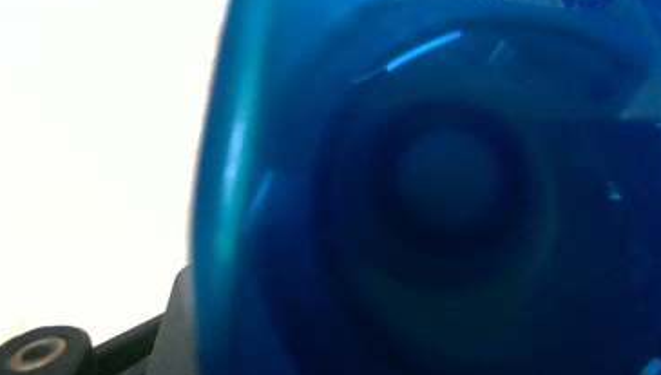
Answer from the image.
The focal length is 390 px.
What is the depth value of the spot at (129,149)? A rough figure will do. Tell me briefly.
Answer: Looks like 239 millimeters.
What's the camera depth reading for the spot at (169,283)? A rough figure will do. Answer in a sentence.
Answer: I'd say 212 millimeters.
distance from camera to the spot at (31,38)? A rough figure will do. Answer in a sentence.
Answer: I'd say 270 millimeters.
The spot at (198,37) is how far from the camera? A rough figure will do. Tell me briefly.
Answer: Roughly 264 millimeters from the viewpoint.
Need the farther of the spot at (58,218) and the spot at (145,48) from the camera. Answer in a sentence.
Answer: It's the spot at (145,48).
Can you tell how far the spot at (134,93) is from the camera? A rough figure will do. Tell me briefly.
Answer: Approximately 252 millimeters.
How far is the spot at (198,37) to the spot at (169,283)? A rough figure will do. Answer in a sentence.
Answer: The distance is about 160 millimeters.
